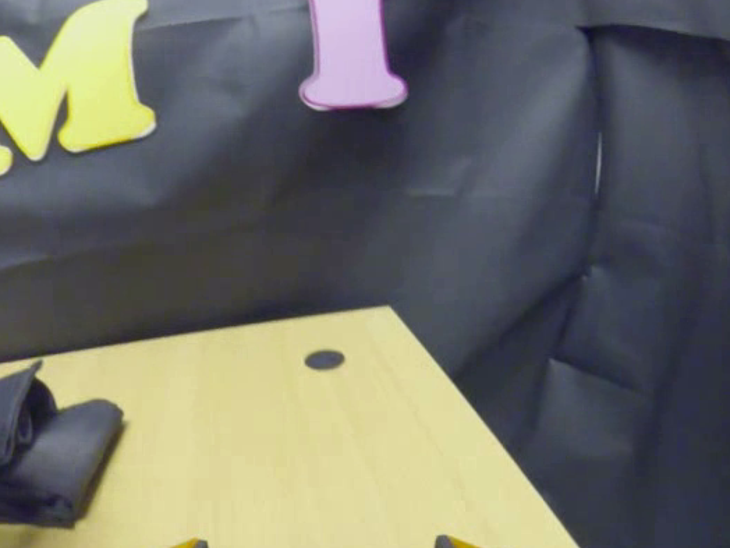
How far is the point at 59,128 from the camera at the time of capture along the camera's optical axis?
1.730ft

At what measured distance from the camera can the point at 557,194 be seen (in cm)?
77.6

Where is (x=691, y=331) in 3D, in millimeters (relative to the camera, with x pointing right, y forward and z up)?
(600, 655, -75)

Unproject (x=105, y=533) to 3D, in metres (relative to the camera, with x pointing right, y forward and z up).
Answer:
(-0.227, 0.276, -0.244)

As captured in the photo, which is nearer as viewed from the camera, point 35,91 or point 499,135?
point 35,91

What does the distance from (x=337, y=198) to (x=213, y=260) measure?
219 mm

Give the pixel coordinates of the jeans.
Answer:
[14,460]

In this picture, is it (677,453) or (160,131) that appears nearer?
(160,131)

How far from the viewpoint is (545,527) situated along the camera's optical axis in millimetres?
279

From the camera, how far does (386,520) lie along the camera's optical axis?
30.5 cm

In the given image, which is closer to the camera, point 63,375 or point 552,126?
point 63,375

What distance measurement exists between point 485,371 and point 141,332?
661 millimetres

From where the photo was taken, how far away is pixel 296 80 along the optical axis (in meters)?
0.60

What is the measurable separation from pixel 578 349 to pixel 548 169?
41.8 cm

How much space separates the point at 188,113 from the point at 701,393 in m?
1.01

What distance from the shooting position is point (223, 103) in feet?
1.93

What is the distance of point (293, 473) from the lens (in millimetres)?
369

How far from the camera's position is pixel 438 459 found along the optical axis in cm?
38.1
